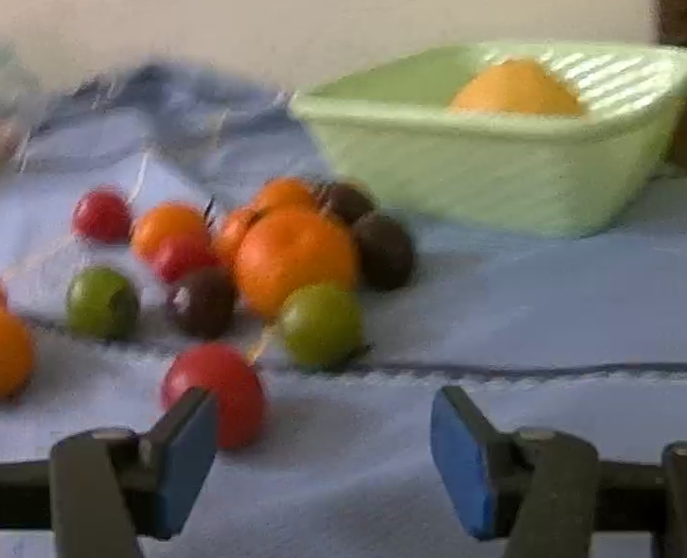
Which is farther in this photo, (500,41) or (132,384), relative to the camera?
(500,41)

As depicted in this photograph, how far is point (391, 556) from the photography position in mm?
159

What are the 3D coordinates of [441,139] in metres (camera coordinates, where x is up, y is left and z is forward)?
(0.055, -0.039, 0.275)

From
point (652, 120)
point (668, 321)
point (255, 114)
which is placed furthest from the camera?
point (255, 114)

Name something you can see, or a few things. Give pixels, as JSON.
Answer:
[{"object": "red tomato", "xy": [217, 391]}]

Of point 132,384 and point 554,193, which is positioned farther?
point 554,193

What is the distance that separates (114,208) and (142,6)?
0.232 metres

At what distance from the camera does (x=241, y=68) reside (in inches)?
19.47

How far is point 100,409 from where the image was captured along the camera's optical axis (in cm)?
22.5

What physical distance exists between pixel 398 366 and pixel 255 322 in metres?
0.061

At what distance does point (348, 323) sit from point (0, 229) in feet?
0.866

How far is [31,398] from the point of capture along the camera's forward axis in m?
0.234

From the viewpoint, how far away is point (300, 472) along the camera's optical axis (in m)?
0.188

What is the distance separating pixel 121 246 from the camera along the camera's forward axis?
0.335 metres

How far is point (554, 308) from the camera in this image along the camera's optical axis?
0.772ft

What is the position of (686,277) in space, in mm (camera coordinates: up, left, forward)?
(-1, -124, 237)

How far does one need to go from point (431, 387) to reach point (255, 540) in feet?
0.236

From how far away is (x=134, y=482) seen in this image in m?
0.093
